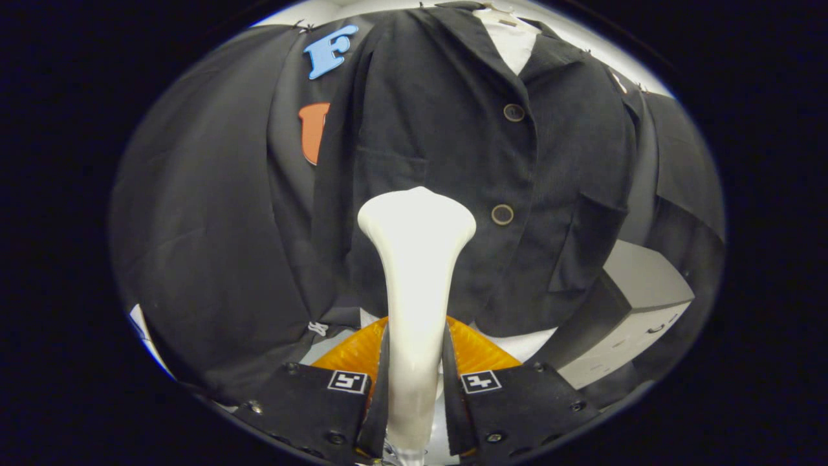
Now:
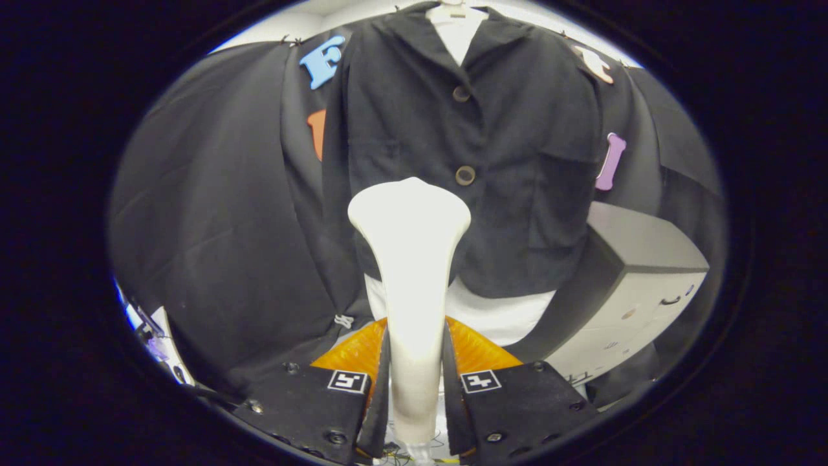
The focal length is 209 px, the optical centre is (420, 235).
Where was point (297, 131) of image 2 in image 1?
[286, 123]
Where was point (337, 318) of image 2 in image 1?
[312, 325]
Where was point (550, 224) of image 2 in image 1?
[573, 268]
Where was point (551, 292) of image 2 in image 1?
[555, 328]
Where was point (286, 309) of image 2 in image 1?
[259, 314]
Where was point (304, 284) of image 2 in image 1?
[278, 290]
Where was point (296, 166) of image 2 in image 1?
[280, 162]
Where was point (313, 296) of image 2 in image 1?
[287, 302]
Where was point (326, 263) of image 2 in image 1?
[302, 269]
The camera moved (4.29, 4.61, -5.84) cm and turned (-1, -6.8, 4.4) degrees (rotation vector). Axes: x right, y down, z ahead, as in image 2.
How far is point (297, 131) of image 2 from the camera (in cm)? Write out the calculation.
In image 1: (286, 123)
Lens distortion: too large to triangulate
Depth by eye ≈ 63.6 cm
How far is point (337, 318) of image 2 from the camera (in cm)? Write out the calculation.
In image 1: (312, 325)
Lens distortion: too large to triangulate
Depth by eye ≈ 124.3 cm
